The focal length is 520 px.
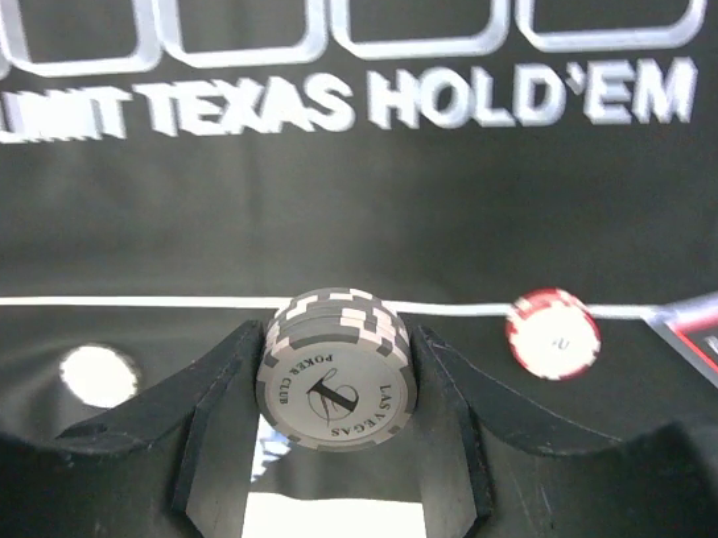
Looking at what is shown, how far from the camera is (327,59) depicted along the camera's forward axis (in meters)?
0.231

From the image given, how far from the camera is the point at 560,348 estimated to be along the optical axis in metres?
0.255

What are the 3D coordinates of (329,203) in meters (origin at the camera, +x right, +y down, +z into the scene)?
(-0.014, -0.032, 0.253)

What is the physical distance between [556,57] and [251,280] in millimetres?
176

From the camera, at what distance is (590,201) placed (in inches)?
9.47

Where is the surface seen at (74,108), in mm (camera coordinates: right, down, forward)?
(-139, -78, 249)

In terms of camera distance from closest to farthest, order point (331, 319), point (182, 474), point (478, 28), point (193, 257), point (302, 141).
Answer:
1. point (182, 474)
2. point (331, 319)
3. point (478, 28)
4. point (302, 141)
5. point (193, 257)

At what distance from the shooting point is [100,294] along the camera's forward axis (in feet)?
0.923

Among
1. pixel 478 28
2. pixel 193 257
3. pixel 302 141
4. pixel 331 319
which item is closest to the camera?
pixel 331 319

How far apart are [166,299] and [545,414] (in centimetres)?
23.6

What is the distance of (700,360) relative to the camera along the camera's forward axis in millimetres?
253

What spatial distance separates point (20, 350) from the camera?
0.979 ft

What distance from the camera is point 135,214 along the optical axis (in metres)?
0.264

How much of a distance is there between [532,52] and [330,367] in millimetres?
173

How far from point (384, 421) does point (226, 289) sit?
0.165m

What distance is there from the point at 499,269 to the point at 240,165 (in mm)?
135

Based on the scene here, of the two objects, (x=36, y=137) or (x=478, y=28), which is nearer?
(x=478, y=28)

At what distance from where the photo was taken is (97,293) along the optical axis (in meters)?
0.281

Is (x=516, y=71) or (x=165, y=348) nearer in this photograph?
(x=516, y=71)

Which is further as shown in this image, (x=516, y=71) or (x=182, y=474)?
(x=516, y=71)

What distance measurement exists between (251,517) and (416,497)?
4.17 inches

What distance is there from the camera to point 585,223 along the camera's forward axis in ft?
0.801

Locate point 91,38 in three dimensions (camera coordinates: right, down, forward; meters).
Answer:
(-0.124, -0.107, 0.237)
